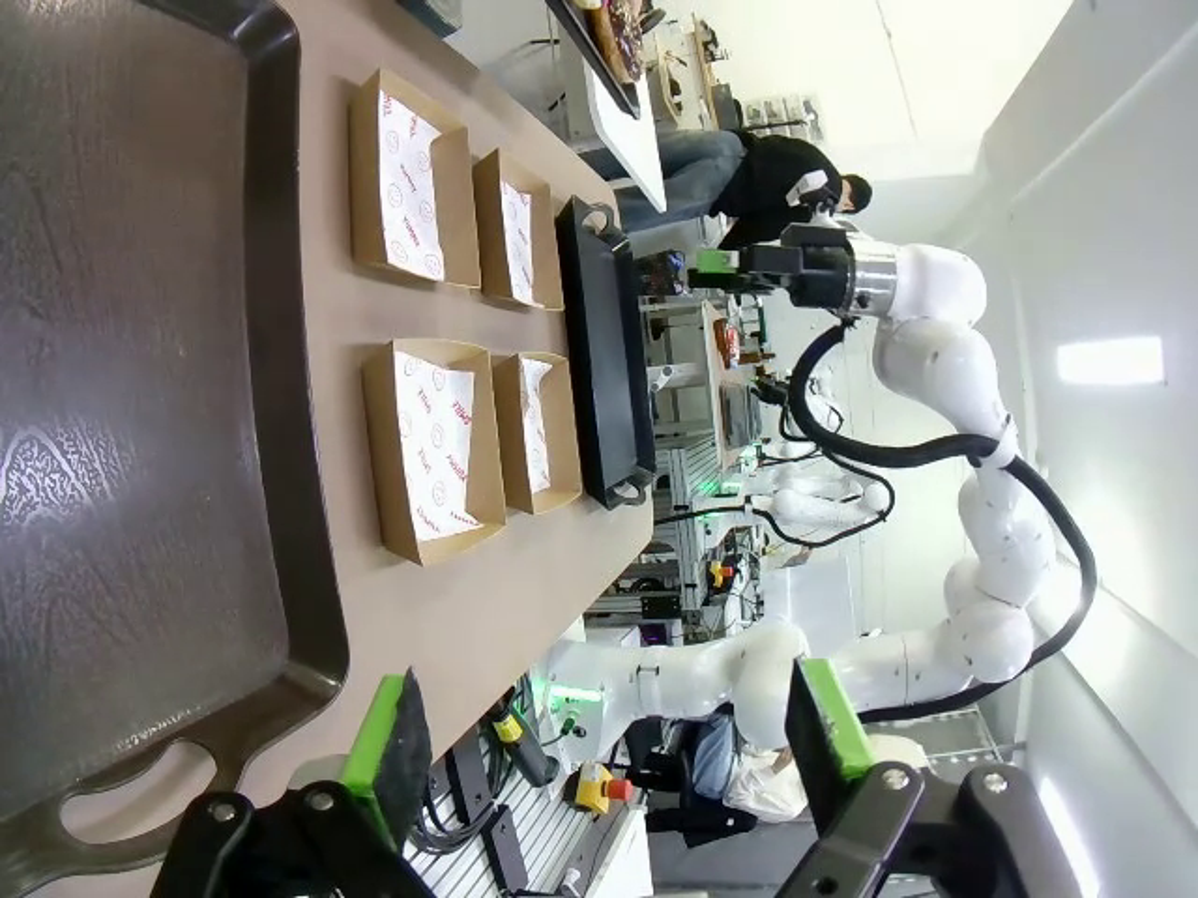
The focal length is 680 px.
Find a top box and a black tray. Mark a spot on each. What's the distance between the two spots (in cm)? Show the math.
Top box: pixel (409, 148), depth ≈ 47.0 cm
Black tray: pixel (592, 326), depth ≈ 85.9 cm
Difference in the image plane ≈ 15.4 cm
Depth difference = 85.9 - 47.0 = 38.9 cm
Distance = √(difference in the image plane² + depth difference²) = √(15.4² + 38.9²) = 41.8 cm
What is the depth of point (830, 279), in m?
0.650
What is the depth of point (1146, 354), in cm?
227.5
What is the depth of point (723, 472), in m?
2.822
